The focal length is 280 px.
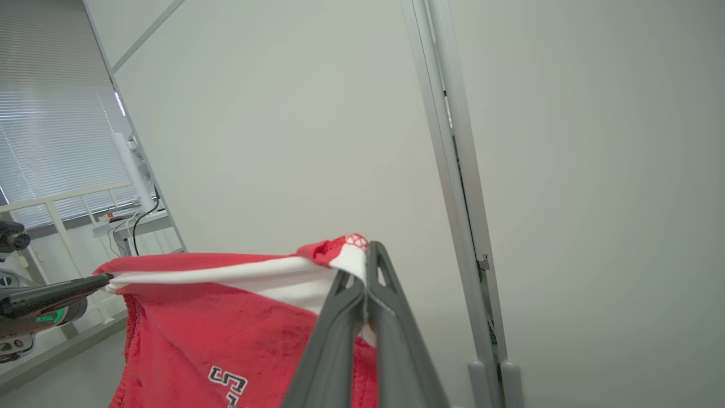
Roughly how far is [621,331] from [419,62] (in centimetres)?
45.3

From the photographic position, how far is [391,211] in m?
0.453

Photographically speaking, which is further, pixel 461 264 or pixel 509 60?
pixel 461 264

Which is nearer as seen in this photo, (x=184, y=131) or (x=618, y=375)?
(x=618, y=375)

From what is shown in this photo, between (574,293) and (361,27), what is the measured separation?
46.2 cm

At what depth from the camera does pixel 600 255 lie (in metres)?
0.347

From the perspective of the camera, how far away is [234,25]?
1.494ft

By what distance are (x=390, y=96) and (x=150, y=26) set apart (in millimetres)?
534

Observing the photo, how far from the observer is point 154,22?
21.04 inches

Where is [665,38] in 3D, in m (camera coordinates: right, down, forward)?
(0.291, -0.158, 0.245)

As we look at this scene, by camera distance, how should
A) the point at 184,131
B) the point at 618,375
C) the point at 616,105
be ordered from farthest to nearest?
the point at 184,131
the point at 618,375
the point at 616,105

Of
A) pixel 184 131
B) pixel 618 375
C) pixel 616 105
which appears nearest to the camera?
pixel 616 105

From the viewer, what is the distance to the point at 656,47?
0.254 meters

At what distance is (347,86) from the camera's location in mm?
402

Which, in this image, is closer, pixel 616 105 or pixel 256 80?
pixel 616 105

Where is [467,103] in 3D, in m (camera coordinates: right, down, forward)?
(0.133, -0.123, 0.342)

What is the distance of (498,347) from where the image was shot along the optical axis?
0.437m

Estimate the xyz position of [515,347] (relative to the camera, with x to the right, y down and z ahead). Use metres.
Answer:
(0.239, 0.222, 0.423)

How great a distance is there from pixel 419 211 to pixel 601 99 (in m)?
0.257

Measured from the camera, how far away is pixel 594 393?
388 millimetres

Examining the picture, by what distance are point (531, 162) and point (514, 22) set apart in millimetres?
160

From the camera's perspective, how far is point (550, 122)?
31.7 cm

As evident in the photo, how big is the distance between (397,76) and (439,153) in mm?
117
